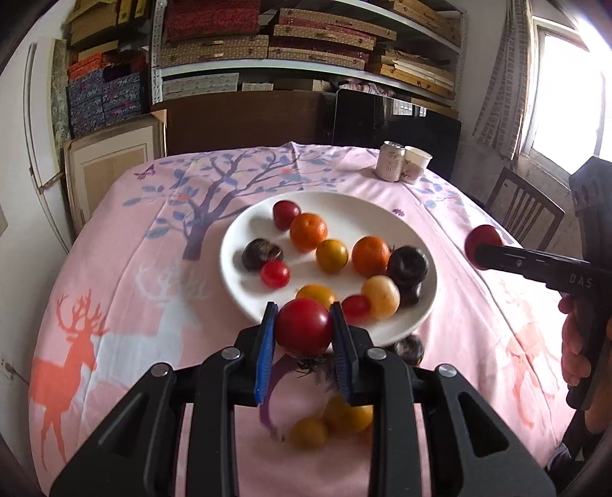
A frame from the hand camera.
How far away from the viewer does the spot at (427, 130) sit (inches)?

Approx. 47.0 inches.

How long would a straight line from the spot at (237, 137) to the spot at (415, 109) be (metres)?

Approx. 1.040 metres.

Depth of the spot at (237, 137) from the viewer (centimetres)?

Approx. 105.6 centimetres.

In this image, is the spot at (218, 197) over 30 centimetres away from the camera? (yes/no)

Yes.

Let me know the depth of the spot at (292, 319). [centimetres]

Approx. 10.7 centimetres.

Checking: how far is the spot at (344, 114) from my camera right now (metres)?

Approx. 1.056 metres.

